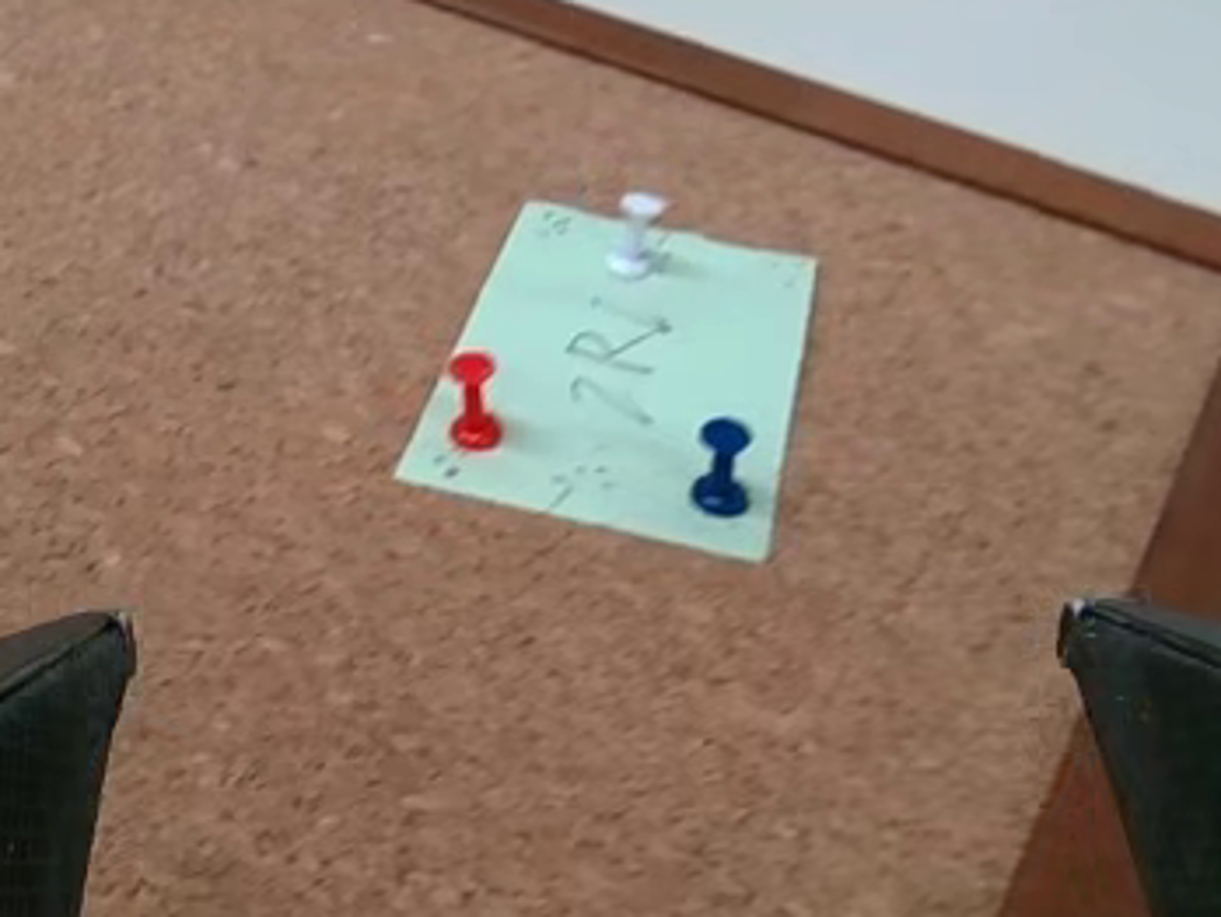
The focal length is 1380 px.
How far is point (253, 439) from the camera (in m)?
0.188
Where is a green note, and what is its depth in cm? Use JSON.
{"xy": [607, 379], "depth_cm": 20.2}
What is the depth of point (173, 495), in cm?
17.9
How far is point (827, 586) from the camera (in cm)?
17.5
